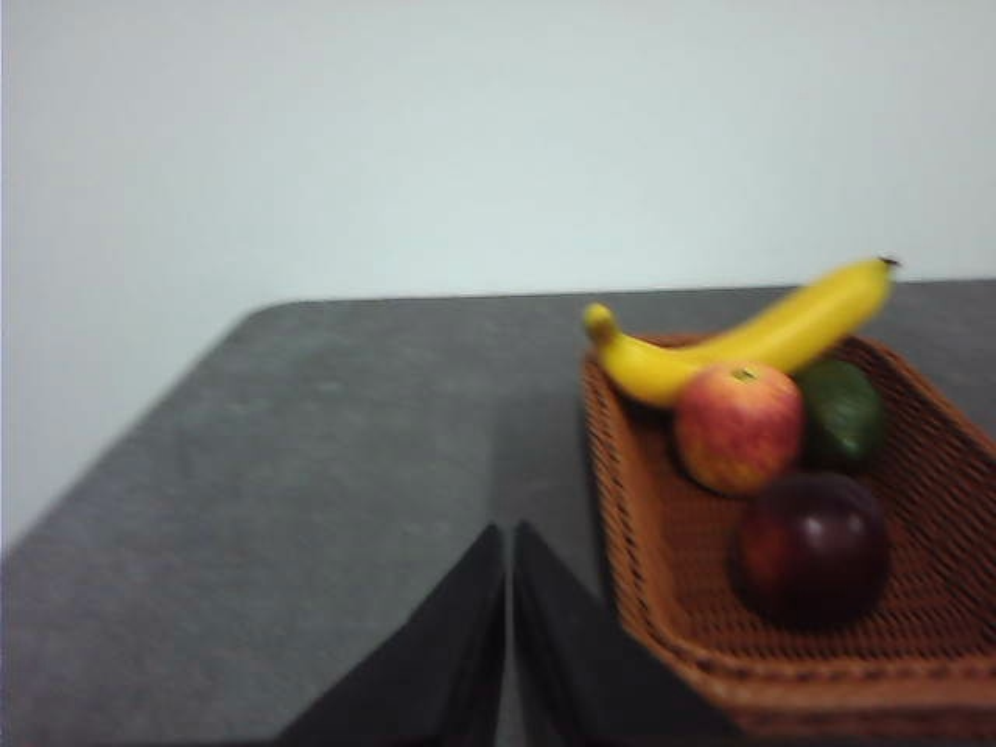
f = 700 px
the curved yellow banana/the red-and-yellow apple closer to camera = red-and-yellow apple
the red-and-yellow apple width across (cm) = 6.8
d(the dark green fruit at pixel (841, 411), the red-and-yellow apple at pixel (739, 424)) (cm) = 6.7
